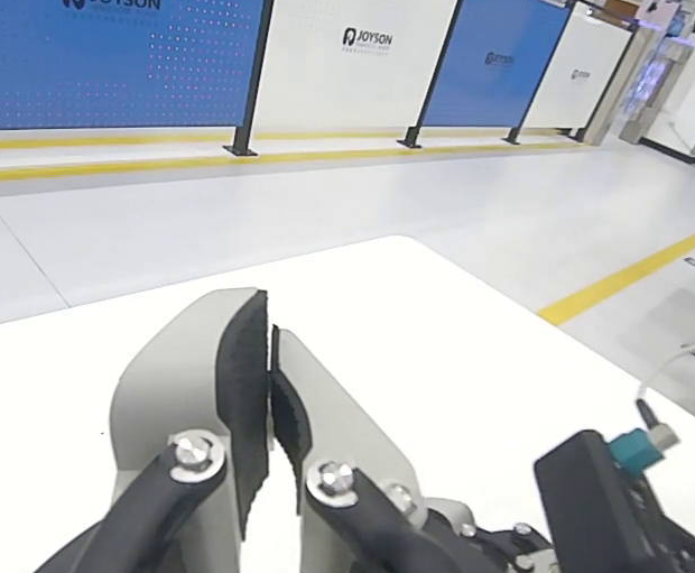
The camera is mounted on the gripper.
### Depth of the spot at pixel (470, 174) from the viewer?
11.4 feet

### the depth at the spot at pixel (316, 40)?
9.3 feet

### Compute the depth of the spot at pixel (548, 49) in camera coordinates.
14.3 feet

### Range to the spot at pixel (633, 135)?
18.4 feet

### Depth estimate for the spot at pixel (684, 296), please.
9.3 feet

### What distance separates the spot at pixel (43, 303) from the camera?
4.5 feet

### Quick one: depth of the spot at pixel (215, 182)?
7.6 feet

